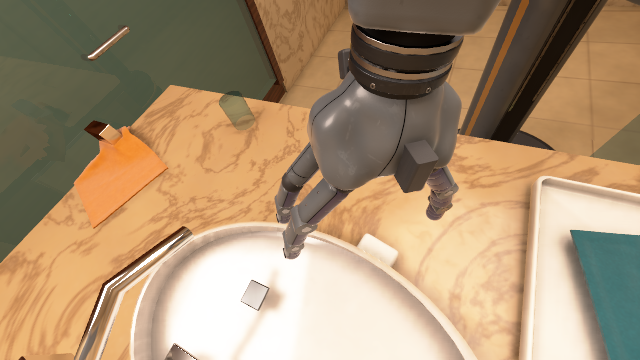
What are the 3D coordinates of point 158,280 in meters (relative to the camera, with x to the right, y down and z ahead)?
(-0.332, 0.207, 0.523)

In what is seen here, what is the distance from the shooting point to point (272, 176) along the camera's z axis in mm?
653

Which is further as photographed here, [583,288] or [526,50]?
[526,50]

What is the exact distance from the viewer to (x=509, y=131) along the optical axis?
1029mm

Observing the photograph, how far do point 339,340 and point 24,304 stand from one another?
75.6 cm

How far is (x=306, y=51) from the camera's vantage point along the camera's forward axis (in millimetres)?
2249

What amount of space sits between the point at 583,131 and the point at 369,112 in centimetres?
197.9

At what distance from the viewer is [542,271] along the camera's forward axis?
0.428 meters

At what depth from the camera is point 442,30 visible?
11.0 cm

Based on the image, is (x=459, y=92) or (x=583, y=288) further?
(x=459, y=92)

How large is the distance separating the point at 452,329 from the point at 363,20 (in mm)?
417

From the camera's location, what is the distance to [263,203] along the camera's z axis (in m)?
0.617

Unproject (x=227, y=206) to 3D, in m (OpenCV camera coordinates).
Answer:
(-0.230, 0.066, 0.633)

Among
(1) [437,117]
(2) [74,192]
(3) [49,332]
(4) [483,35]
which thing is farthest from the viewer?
(4) [483,35]

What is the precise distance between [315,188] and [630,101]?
7.463 feet

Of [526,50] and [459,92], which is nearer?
[526,50]

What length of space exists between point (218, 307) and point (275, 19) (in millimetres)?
1886

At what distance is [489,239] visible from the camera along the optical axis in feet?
1.565

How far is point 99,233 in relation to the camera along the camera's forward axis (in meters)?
0.669

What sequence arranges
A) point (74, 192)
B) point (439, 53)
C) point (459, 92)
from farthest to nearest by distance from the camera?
point (459, 92) → point (74, 192) → point (439, 53)

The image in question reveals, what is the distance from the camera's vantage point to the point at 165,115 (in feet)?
2.889

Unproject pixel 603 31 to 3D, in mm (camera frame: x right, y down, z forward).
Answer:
(2013, -1054, 1805)

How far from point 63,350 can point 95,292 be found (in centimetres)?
11.2
